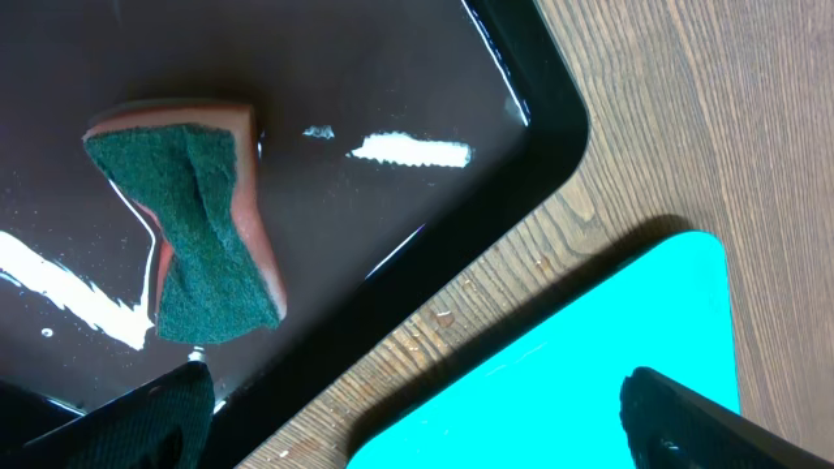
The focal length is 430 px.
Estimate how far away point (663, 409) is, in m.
0.080
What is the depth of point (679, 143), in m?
0.259
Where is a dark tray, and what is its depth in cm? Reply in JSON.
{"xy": [369, 67], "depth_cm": 17.8}
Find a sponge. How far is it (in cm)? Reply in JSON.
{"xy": [172, 154], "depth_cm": 14.1}
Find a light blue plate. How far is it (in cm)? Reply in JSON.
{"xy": [525, 414], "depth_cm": 31.3}
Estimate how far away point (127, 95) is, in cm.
15.4
